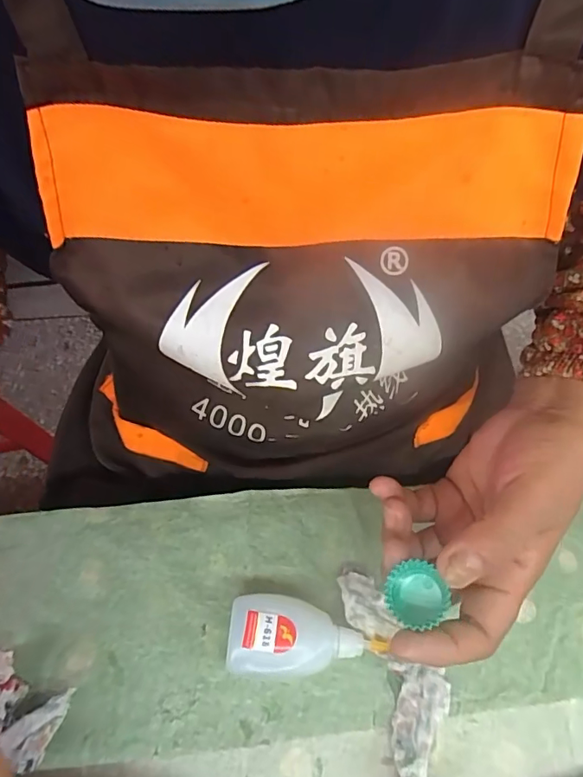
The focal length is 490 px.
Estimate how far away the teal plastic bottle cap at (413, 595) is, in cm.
24.6
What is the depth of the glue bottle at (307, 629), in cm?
29.2
